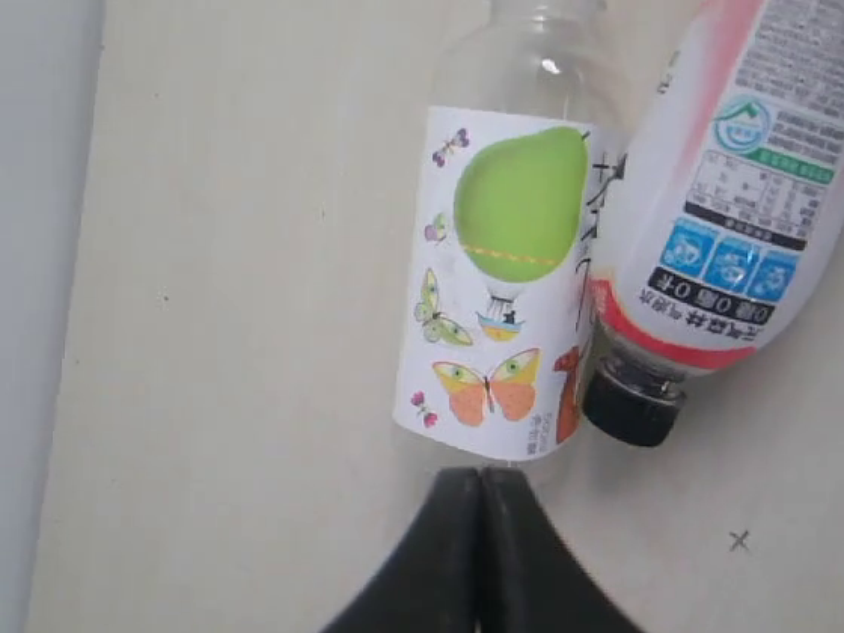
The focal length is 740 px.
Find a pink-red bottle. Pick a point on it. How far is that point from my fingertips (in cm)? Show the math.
Where the fingertips would meet: pixel (490, 522), depth: about 12.0 cm
Pink-red bottle: pixel (739, 195), depth: about 19.2 cm
Ahead = object depth - fingertip depth = 19.2 - 12.0 = 7.2 cm
Right of the fingertips: about 6.5 cm
Down from the fingertips: about -6.5 cm
Total distance = sqrt(ahead^2 + right^2 + down^2) = sqrt(7.2^2 + 6.5^2 + (-6.5)^2) = 11.7 cm
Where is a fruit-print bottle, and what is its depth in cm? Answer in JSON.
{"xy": [505, 299], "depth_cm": 23.2}
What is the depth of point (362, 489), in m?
0.352
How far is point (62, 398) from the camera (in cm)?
45.6
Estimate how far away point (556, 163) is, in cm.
22.1
